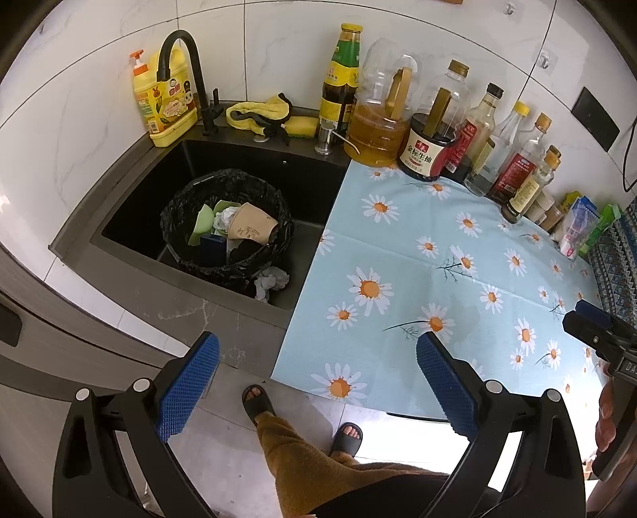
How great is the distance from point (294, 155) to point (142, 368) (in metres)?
0.88

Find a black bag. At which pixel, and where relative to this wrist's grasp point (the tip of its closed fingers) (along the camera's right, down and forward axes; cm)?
(227, 227), offset (-17.6, -11.0, 31.6)

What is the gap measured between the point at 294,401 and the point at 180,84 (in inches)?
48.15

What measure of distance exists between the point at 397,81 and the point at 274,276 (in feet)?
1.39

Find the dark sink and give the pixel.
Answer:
(131,207)

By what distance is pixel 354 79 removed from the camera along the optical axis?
1.170 feet

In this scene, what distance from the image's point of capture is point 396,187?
43.2cm

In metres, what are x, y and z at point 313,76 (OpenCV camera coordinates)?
(-0.014, -0.413, 0.418)

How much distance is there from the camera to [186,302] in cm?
29.0

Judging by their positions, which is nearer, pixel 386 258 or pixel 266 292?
pixel 386 258

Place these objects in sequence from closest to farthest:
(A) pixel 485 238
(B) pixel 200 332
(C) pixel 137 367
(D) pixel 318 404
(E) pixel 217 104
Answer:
(B) pixel 200 332 < (A) pixel 485 238 < (E) pixel 217 104 < (C) pixel 137 367 < (D) pixel 318 404

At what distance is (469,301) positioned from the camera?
12.91 inches

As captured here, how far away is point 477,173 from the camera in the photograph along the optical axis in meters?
0.42

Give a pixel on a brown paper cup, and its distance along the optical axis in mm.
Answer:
(252, 225), 435 mm

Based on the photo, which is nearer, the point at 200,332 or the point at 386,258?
the point at 200,332

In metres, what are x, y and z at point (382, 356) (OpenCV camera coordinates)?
(0.078, 0.110, 0.281)

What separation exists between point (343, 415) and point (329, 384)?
3.027ft

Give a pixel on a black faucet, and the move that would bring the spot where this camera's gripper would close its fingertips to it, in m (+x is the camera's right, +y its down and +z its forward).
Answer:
(198,76), offset (-0.246, -0.422, 0.213)

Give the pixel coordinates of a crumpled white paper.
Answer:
[272,282]

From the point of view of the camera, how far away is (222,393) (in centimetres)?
97.3

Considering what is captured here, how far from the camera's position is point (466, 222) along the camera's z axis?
1.355ft

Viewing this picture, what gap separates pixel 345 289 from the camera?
319 mm
